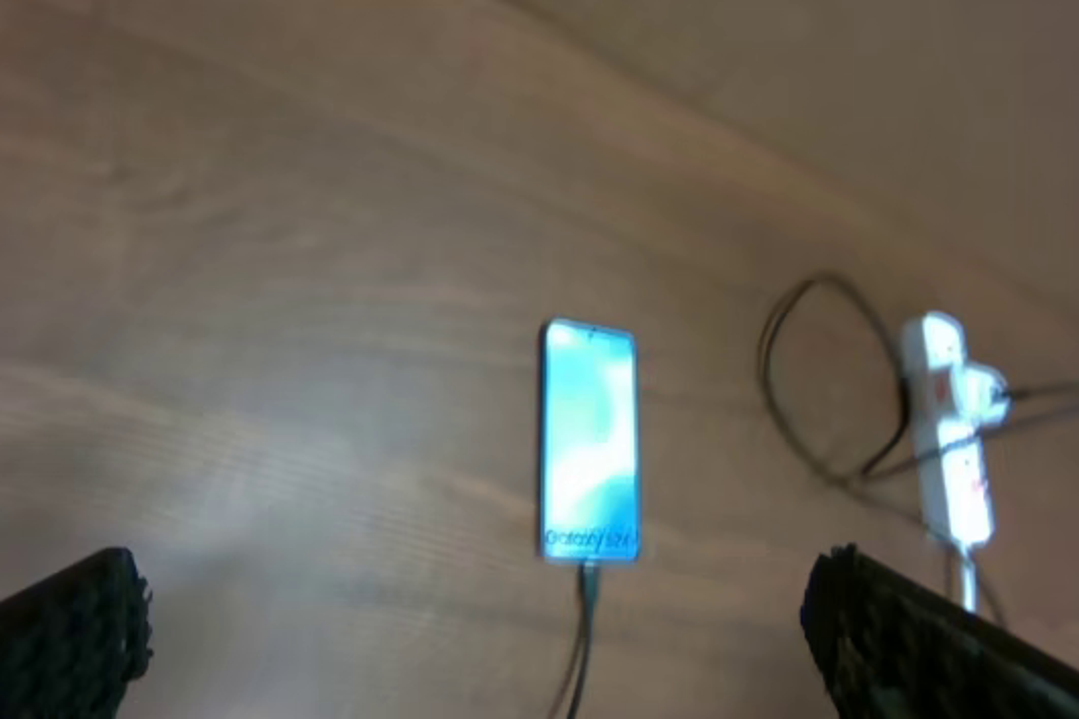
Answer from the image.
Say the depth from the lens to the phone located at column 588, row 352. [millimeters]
460 millimeters

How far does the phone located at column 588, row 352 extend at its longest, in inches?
6.2 inches

